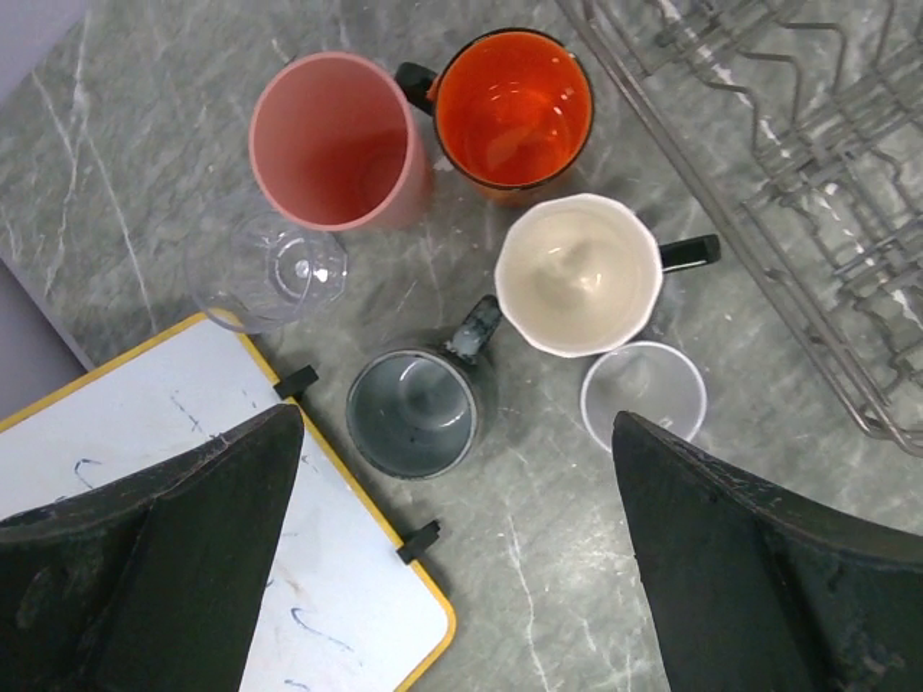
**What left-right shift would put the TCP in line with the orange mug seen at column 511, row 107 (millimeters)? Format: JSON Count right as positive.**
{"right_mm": 30}

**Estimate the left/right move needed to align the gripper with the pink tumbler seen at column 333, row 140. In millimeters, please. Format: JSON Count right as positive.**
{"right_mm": -81}

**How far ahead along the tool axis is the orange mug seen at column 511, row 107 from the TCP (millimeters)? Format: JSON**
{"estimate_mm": 293}

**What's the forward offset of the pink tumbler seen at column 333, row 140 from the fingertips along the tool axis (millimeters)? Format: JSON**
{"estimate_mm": 236}

